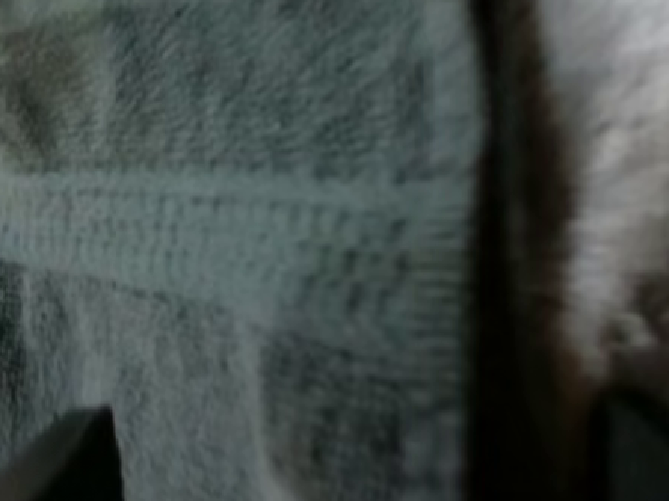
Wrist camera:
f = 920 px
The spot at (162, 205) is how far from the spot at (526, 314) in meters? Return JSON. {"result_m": 0.069}
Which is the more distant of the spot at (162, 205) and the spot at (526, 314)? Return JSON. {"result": "spot at (162, 205)"}
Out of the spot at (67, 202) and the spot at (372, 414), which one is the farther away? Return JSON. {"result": "spot at (67, 202)"}
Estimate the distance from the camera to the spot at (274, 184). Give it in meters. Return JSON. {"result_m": 0.135}
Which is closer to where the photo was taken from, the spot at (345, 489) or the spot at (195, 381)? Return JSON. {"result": "spot at (345, 489)"}
